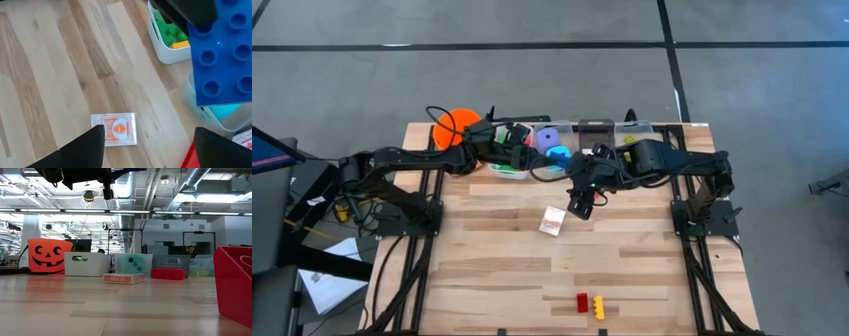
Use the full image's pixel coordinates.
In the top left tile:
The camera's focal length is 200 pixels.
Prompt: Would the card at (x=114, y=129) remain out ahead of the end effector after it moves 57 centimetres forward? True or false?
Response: False

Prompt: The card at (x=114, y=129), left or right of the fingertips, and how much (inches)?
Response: Probably 1.8 inches to the left.

